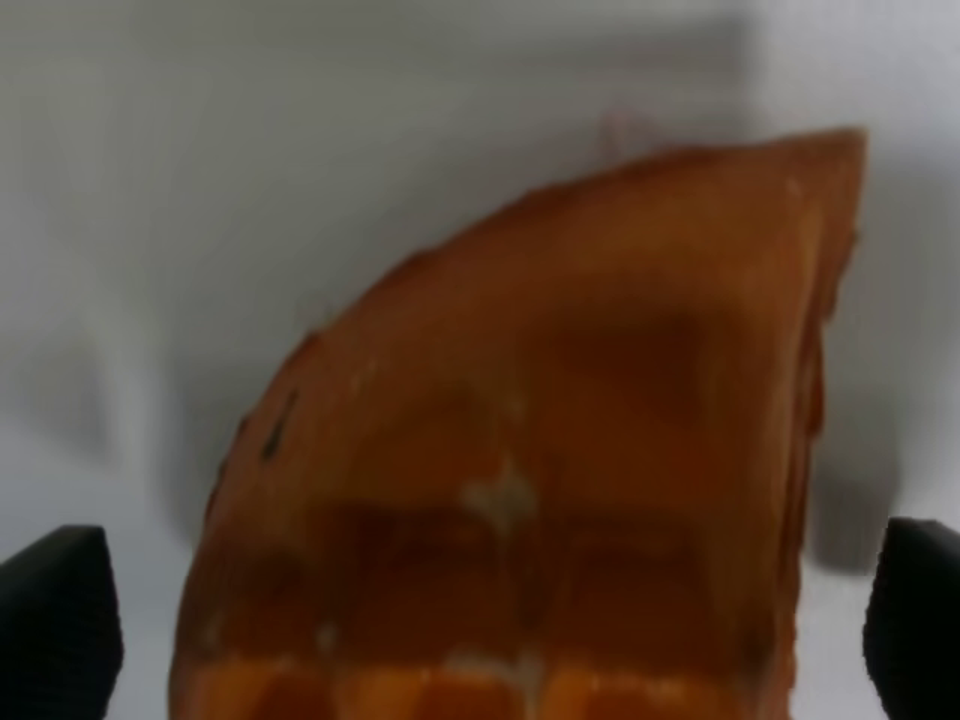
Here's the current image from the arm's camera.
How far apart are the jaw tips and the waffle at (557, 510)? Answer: 3.1 cm.
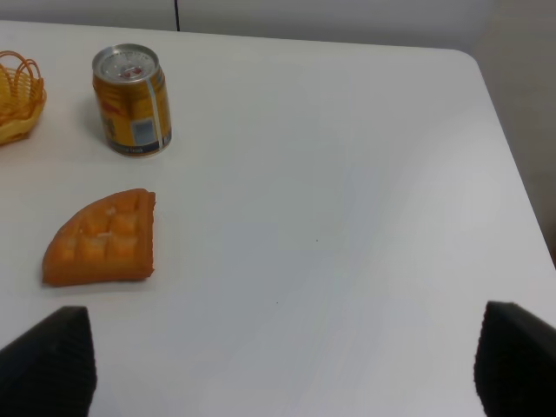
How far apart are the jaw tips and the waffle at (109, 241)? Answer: 33.3 cm.
